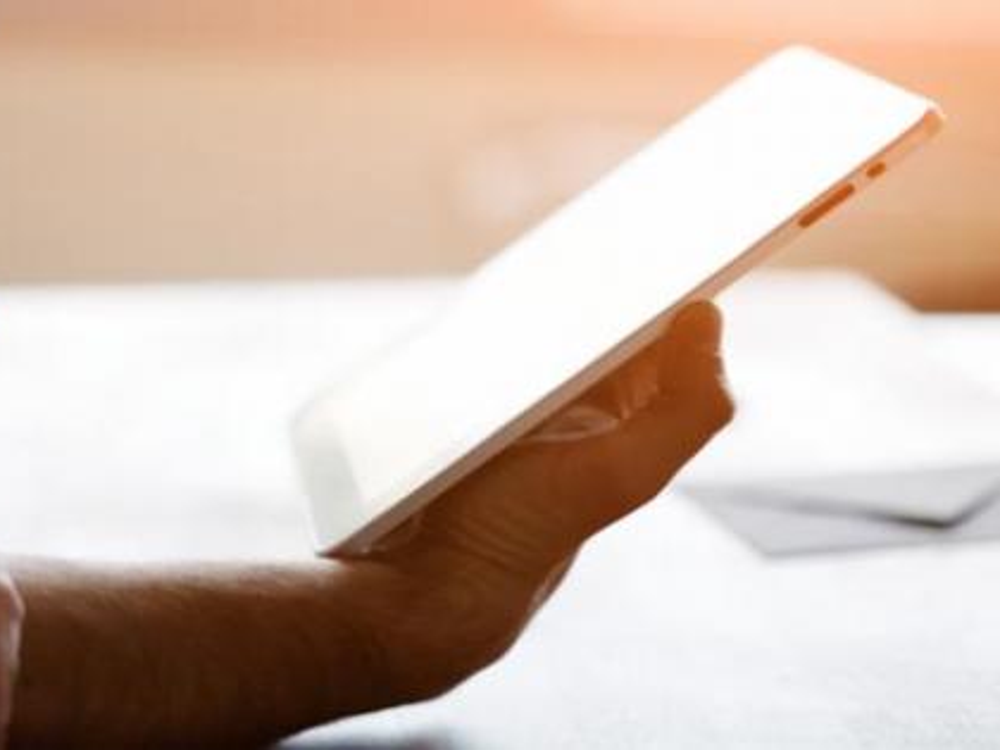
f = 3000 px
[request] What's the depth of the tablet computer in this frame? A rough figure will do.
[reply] 0.95m
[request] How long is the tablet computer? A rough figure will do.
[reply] 0.22m
